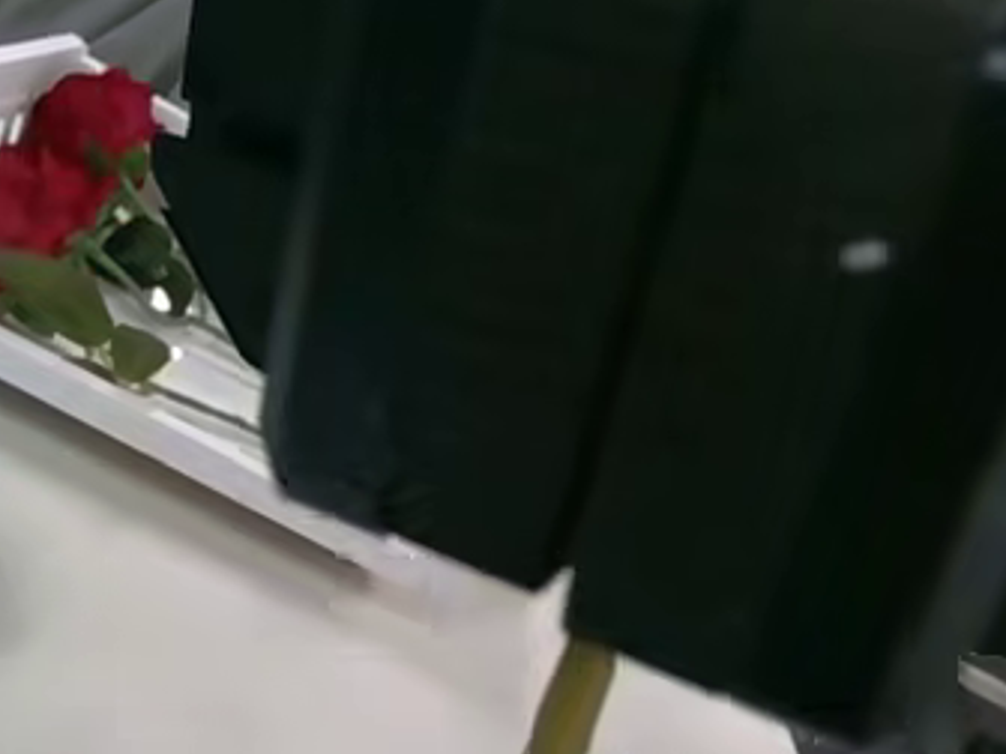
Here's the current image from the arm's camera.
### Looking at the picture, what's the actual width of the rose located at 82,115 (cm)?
~7.4cm.

